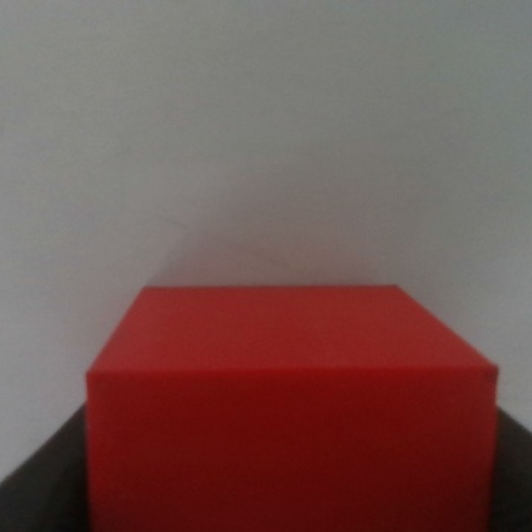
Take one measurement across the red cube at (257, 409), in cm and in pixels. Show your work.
Actual size ≈ 5.5 cm
Edges: (87, 409), (495, 409)
Size in the image = 495 − 87 = 408 px
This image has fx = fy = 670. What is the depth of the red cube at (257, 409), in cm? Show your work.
Distance from the camera = focal length × actual size / size in the image = 670 × 5.5 / 408 = 9.0 cm
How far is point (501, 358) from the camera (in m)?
0.145
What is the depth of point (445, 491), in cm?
8.9
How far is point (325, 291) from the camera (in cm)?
13.1
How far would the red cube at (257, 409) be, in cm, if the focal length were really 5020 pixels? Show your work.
Distance from the camera = focal length × actual size / size in the image = 5020 × 5.5 / 408 = 67.7 cm
